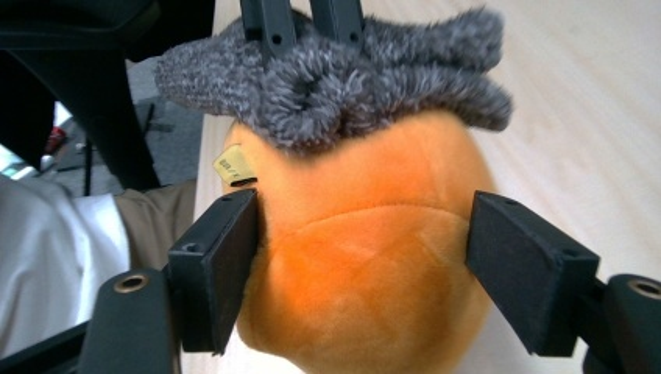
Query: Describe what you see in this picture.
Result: A soft orange toy with fuzzy grey fabric on top sits between two black gripper jaws over a light wooden surface, with part of a person's clothing visible on the left.
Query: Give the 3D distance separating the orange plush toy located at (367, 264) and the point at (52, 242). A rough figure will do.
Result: Just about 11in.
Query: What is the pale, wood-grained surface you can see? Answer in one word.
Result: Table
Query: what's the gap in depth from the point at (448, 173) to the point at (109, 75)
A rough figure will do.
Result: Depth difference is 11in.
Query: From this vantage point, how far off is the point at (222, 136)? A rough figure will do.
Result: I'd say 11in.
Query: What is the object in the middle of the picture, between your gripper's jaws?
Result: An orange and grey plush toy
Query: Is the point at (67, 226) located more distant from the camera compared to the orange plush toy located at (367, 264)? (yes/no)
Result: Yes
